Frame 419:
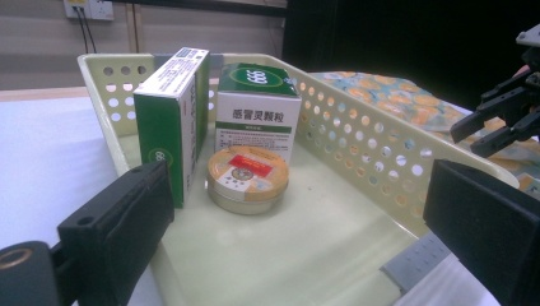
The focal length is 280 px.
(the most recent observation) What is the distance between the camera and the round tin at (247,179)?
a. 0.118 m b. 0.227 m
b
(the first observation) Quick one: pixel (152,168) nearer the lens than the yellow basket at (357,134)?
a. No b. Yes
b
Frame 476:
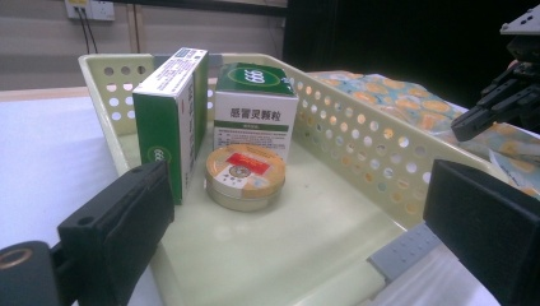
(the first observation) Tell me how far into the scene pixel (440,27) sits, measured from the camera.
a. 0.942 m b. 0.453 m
a
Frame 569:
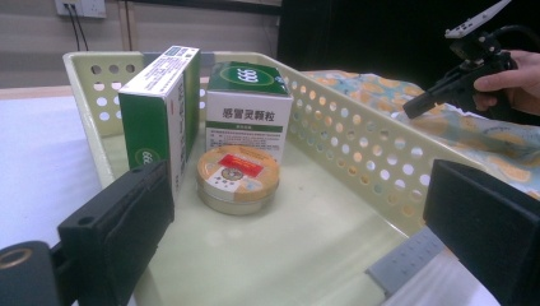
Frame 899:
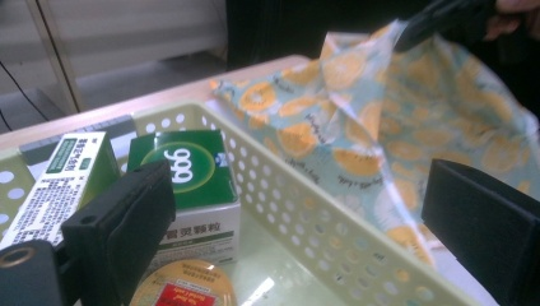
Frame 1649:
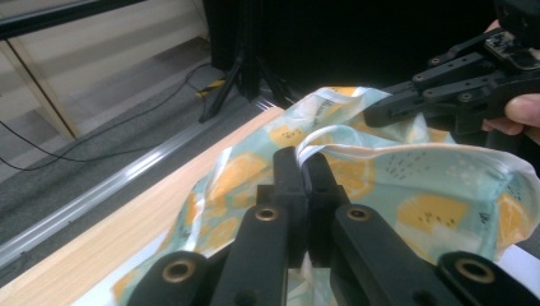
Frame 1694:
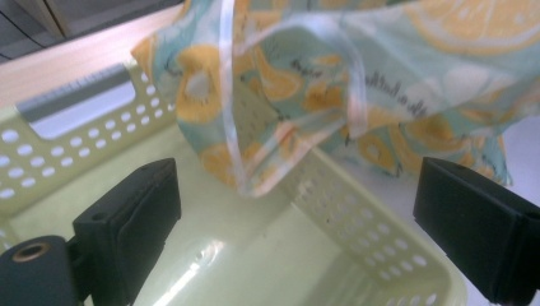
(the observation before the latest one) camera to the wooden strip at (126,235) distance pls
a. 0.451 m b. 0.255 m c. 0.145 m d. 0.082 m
a
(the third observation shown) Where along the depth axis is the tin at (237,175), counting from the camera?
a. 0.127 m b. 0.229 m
b
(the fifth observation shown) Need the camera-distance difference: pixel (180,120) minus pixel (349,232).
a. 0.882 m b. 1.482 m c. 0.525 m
b
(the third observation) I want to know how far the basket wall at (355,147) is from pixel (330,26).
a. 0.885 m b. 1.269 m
b
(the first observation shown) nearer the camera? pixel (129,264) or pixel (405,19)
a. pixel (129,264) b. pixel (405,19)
a
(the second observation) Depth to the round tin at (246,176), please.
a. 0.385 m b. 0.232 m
b
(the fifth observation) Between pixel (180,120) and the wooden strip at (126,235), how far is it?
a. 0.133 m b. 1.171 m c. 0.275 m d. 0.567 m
b
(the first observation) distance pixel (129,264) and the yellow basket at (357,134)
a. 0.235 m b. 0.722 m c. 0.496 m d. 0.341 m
a
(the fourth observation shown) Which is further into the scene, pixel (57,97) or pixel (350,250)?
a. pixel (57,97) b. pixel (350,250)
a
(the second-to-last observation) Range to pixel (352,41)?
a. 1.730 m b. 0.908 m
b
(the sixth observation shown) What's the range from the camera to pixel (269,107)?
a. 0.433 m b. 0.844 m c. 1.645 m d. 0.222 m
d
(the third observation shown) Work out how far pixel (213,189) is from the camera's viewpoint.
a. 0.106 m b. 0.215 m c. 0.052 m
b
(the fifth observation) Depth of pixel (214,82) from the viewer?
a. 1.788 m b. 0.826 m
a
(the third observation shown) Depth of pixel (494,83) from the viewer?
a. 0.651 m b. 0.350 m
b
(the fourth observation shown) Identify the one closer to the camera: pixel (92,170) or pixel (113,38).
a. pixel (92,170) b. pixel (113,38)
a
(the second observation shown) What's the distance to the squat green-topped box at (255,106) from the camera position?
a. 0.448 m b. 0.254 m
b
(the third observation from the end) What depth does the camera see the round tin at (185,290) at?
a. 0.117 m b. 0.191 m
b
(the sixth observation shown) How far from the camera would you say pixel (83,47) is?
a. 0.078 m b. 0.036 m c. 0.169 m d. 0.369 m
d
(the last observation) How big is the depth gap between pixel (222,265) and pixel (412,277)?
0.031 m
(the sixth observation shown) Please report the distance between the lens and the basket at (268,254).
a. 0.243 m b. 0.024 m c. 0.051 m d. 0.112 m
a
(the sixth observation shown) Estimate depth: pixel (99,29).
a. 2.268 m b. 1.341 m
b
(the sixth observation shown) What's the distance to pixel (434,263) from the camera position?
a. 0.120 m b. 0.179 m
b
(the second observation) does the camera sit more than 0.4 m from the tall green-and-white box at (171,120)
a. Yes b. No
b
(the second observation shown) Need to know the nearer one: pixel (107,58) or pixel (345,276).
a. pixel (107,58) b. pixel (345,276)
b
